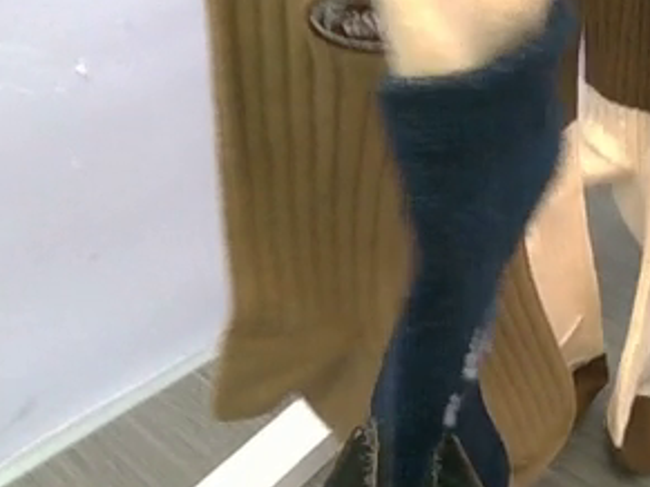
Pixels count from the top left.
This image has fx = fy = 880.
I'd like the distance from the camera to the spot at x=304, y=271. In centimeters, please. approximately 22.7 cm
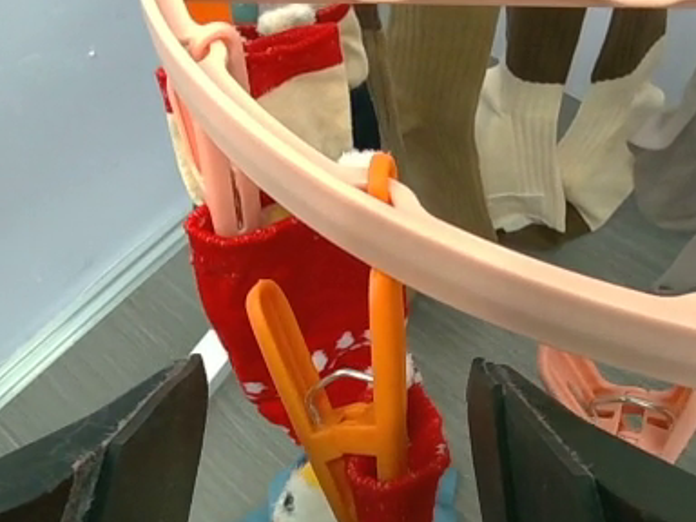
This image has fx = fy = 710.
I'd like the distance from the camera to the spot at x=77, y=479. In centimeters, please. approximately 8.1 cm
